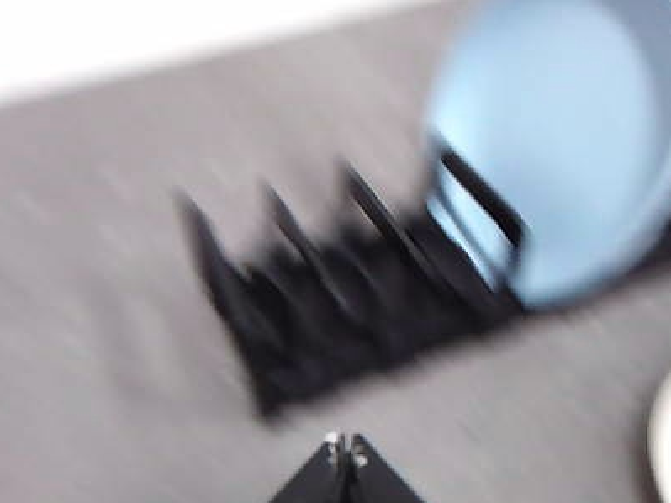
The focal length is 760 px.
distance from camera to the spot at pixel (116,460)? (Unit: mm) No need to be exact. 426
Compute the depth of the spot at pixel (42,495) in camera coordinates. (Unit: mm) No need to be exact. 411
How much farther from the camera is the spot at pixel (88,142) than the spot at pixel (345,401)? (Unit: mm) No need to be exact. 245
